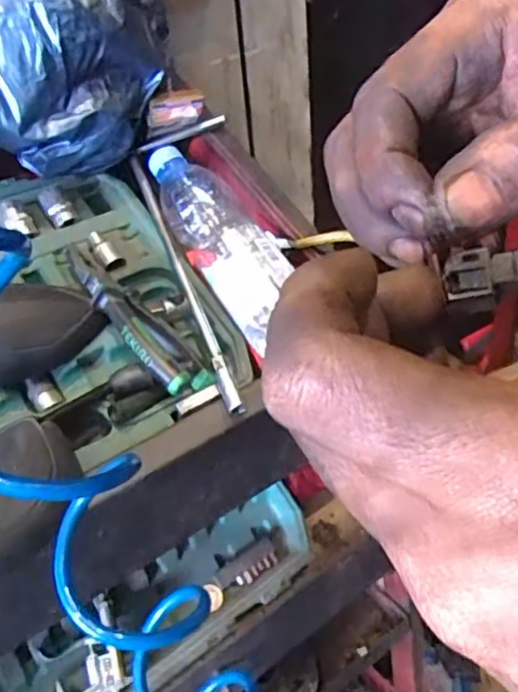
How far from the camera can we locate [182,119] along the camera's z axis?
0.606 m

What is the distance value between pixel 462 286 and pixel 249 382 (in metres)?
0.352

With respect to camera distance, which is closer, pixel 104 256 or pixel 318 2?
pixel 104 256

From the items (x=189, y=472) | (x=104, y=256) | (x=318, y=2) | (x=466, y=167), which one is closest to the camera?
(x=466, y=167)

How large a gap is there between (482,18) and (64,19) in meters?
0.418

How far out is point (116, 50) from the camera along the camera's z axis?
0.528 meters

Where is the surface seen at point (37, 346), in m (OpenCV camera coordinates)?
(-0.163, 0.000, 0.470)

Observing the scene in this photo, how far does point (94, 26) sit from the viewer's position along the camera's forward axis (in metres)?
0.507

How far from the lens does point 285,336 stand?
10.4 centimetres

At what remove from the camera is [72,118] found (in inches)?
20.73

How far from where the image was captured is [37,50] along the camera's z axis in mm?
491

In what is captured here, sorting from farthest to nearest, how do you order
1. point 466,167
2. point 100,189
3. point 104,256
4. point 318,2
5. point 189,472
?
point 318,2
point 100,189
point 104,256
point 189,472
point 466,167

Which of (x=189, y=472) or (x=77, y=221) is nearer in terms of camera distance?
(x=189, y=472)

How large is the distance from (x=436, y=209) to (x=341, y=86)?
957mm

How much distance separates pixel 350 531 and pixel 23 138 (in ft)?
1.559

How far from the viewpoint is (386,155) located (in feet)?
0.523

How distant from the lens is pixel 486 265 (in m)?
0.156

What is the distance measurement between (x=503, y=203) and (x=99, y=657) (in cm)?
49.2

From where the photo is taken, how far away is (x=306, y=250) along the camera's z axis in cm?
57.5

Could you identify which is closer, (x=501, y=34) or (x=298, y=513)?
(x=501, y=34)

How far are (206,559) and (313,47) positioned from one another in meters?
0.715

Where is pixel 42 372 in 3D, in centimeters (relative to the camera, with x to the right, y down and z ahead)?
(-16.3, 2.0, 48.1)

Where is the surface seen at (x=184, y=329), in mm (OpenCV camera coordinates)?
(-65, -15, 556)
